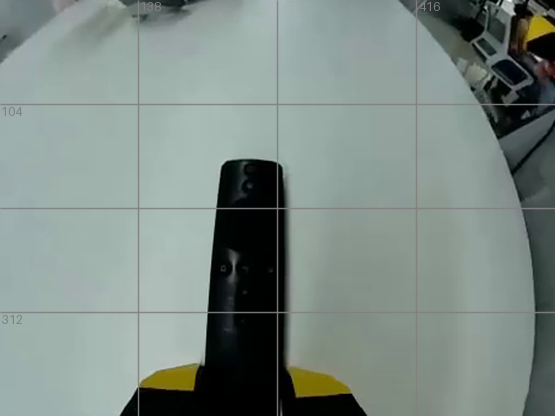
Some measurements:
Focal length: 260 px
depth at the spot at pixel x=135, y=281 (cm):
13.2
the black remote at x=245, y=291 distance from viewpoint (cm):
11.4
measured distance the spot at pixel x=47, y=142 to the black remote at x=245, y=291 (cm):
24.7
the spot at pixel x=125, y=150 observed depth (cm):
17.4
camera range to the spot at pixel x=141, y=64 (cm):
23.1
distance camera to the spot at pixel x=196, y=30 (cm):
27.1
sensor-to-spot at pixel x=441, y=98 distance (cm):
24.8
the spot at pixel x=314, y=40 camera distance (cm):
27.0
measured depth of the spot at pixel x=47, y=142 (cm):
17.7
